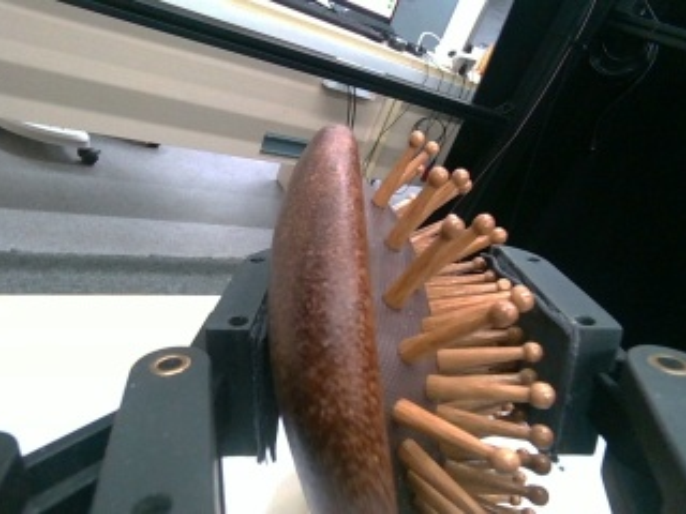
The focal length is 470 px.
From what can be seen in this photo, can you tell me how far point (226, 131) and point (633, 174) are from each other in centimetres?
110.8

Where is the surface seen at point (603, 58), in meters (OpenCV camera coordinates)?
(0.681, -0.518, 1.205)

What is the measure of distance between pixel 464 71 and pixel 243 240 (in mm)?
938

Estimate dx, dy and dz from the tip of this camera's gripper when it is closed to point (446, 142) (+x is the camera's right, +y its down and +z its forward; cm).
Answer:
(34.8, -40.2, 148.9)

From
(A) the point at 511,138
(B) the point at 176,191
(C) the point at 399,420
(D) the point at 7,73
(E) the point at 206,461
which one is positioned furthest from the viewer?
(B) the point at 176,191

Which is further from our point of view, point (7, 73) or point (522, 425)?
point (7, 73)

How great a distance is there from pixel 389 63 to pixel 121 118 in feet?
2.486

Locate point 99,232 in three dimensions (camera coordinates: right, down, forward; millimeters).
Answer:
(-726, -73, 1384)

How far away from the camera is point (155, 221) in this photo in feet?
4.998

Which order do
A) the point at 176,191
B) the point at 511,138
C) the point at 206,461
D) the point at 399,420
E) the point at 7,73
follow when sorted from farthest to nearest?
the point at 176,191, the point at 511,138, the point at 7,73, the point at 399,420, the point at 206,461

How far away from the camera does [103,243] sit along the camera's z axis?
1.349m

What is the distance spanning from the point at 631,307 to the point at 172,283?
1246 millimetres

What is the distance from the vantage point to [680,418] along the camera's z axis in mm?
61

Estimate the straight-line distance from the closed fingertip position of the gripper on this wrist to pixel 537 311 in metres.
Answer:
0.036

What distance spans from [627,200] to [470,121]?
1.514 feet

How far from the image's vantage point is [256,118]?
133.7 centimetres

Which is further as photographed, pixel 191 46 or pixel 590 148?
pixel 590 148

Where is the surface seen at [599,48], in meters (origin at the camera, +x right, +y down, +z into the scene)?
(0.663, -0.540, 1.192)

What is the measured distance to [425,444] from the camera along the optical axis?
0.084 meters

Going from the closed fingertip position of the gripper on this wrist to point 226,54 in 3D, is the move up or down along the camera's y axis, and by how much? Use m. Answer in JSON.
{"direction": "up", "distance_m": 0.526}

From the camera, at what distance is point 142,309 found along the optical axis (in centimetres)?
35.5

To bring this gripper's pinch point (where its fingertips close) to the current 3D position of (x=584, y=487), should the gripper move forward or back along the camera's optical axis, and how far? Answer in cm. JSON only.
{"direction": "forward", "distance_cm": 23.2}

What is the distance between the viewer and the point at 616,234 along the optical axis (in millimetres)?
1243

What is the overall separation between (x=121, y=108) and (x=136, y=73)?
100mm

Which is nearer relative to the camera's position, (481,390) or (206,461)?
(206,461)

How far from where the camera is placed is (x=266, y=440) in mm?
85

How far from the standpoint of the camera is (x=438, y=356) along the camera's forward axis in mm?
92
